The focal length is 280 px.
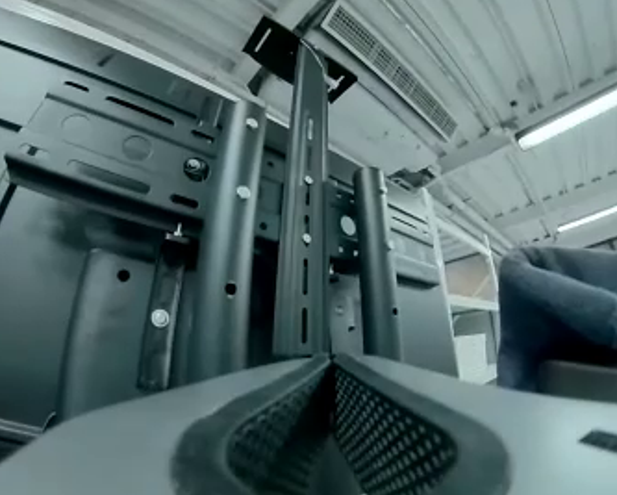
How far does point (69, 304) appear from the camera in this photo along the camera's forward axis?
0.241m

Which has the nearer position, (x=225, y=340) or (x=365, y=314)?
(x=225, y=340)

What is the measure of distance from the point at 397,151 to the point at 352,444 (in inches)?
79.54

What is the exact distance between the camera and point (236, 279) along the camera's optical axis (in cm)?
22.9

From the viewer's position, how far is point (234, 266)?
23.3cm

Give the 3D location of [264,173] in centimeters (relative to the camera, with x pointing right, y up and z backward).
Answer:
(-5.7, 9.4, -34.5)

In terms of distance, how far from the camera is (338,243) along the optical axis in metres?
0.386

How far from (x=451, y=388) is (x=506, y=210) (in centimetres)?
398.0

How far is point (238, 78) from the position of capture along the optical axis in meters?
1.523

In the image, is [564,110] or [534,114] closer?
[564,110]

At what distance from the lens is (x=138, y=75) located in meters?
0.382

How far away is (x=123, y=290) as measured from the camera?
256 millimetres

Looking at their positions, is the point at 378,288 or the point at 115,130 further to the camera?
the point at 378,288

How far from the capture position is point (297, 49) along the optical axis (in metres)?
0.505

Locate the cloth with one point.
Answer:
(567, 308)

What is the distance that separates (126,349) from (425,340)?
54.5cm

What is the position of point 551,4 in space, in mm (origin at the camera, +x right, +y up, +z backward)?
(1408, 1374, -926)

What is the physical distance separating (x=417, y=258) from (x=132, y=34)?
1.850 meters
